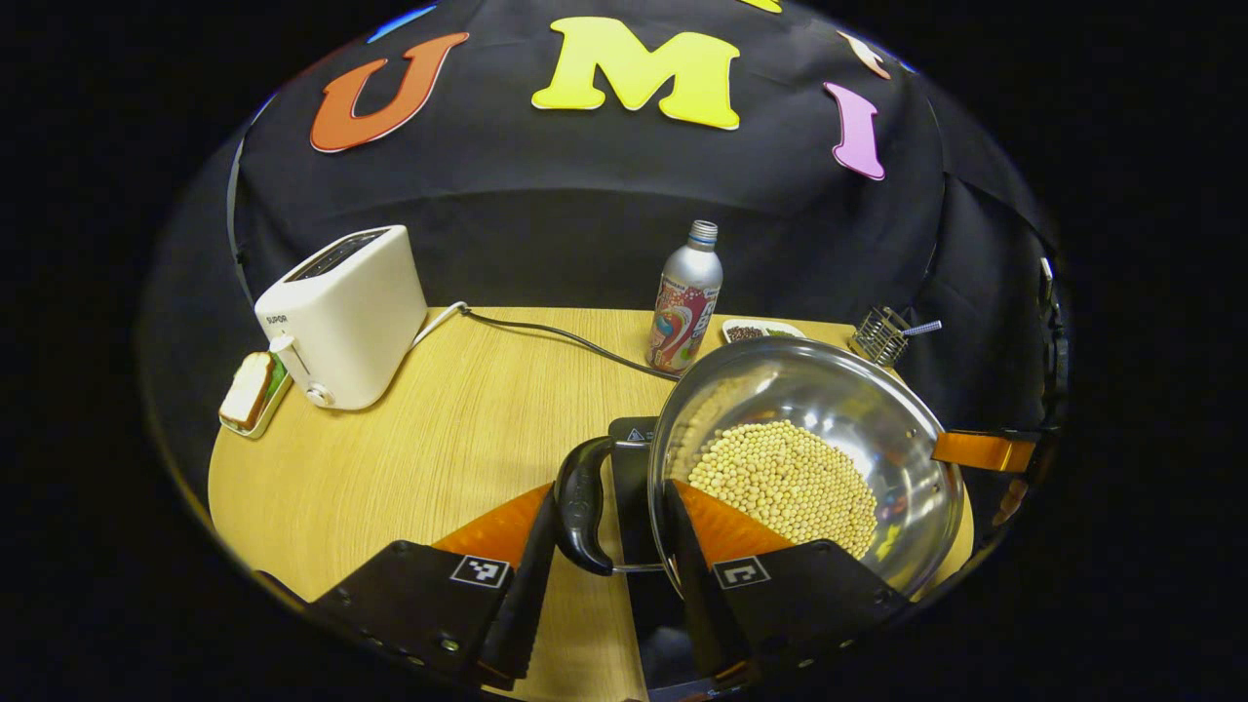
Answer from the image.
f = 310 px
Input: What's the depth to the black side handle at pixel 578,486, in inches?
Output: Around 5.0 inches.
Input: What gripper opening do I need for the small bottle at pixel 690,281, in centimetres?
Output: Looks like 5.6 centimetres.
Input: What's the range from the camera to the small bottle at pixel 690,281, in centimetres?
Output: Its depth is about 27.0 centimetres.
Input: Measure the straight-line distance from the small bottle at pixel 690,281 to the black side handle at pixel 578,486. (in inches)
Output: Somewhere around 8.6 inches.
